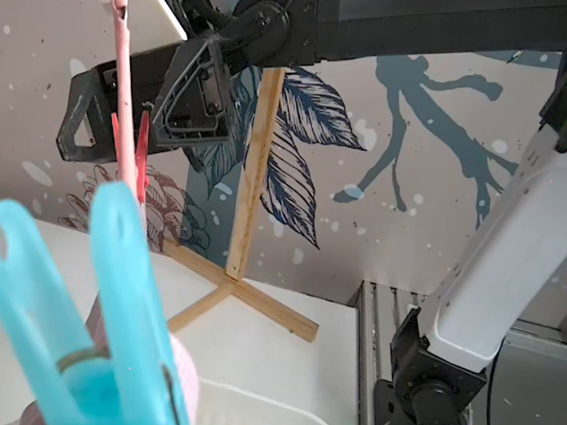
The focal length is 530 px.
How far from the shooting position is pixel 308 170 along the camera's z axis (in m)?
0.837

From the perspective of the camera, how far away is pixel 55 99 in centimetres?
82.2

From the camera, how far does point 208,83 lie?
0.354 m

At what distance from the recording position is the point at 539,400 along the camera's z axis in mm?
750

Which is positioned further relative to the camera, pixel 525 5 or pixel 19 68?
pixel 19 68

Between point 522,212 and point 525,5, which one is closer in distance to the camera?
point 525,5

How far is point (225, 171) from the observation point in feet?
2.792

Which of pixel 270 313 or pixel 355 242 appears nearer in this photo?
pixel 270 313

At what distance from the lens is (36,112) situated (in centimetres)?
83.3

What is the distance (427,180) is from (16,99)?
653mm

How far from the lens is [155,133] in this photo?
331mm

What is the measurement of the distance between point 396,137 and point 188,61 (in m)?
0.510

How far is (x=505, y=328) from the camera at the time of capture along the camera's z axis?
49.0cm

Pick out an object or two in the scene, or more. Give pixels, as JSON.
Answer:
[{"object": "teal clothespin", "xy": [103, 373]}]

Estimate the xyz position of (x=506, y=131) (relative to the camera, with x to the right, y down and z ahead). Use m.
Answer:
(0.269, -0.095, 0.794)

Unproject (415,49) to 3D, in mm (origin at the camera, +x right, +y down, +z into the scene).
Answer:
(87, -108, 429)

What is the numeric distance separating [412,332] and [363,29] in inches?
10.42

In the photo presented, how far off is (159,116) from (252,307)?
484 millimetres
